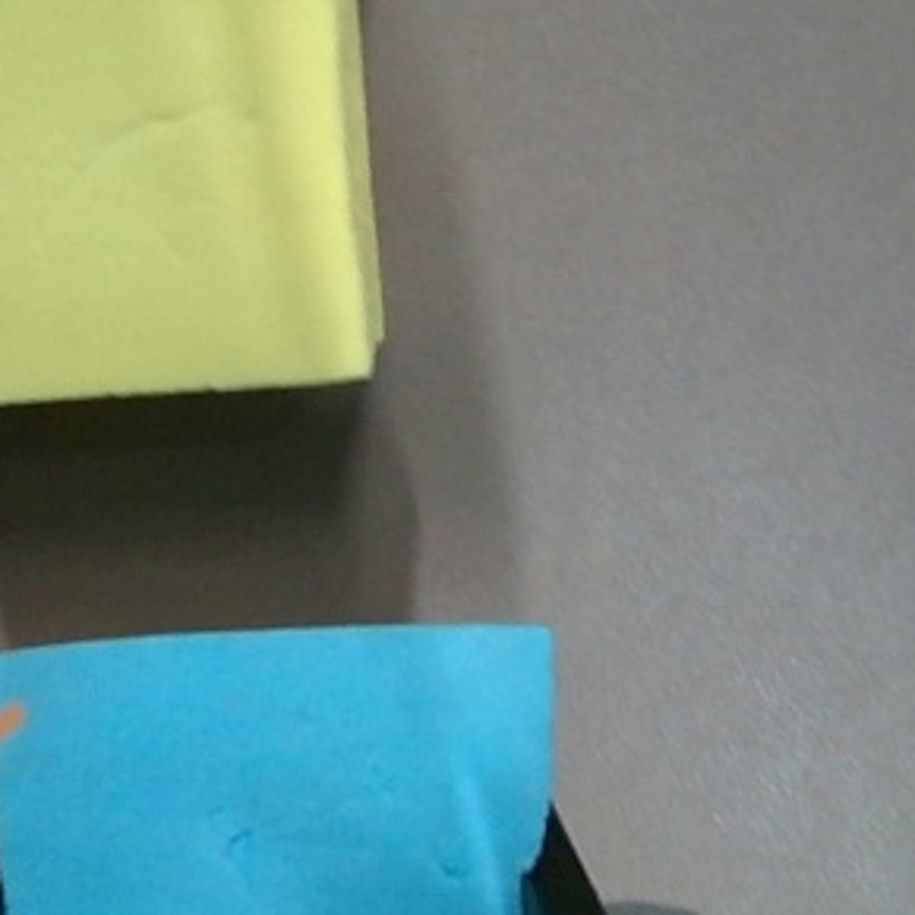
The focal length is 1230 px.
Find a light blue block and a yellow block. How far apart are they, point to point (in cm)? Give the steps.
Light blue block: pixel (269, 834), depth: about 12.7 cm
Yellow block: pixel (108, 140), depth: about 14.6 cm
Gap in the image plane: about 7.9 cm
Depth gap = 14.6 - 12.7 = 1.9 cm
Straight-line distance = sqrt(gap in the image plane^2 + depth gap^2) = sqrt(7.9^2 + 1.9^2) = 8.1 cm
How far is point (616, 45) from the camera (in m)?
0.202
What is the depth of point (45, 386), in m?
0.149
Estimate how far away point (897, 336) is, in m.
0.205
